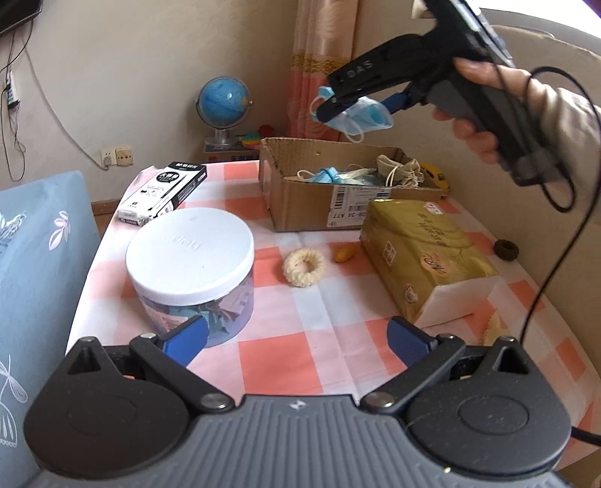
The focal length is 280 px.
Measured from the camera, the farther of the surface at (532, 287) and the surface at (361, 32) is the surface at (361, 32).
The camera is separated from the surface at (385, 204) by 28cm.
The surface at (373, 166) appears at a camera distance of 44cm.
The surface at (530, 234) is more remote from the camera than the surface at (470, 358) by 24cm.
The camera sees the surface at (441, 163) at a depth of 50cm.
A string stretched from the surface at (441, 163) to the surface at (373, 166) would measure 18cm.
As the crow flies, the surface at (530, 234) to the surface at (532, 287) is 9cm.
